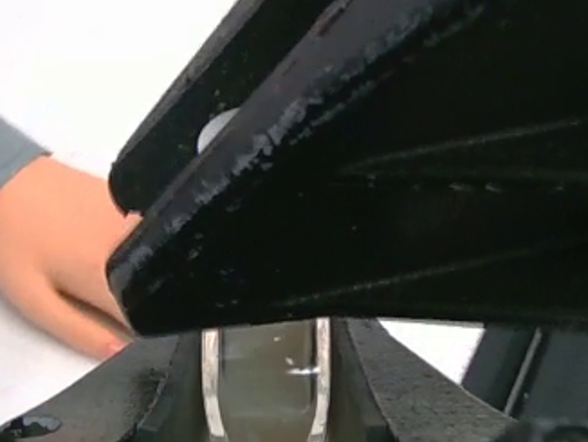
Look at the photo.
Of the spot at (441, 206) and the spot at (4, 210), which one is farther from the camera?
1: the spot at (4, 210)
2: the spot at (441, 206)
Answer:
1: the spot at (4, 210)
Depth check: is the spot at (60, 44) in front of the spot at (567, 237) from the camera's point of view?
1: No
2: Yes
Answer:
1: No
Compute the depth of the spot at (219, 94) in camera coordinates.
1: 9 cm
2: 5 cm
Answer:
1: 9 cm
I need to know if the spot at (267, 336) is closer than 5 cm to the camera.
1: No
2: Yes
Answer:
1: No
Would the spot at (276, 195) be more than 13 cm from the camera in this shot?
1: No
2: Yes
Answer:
1: No
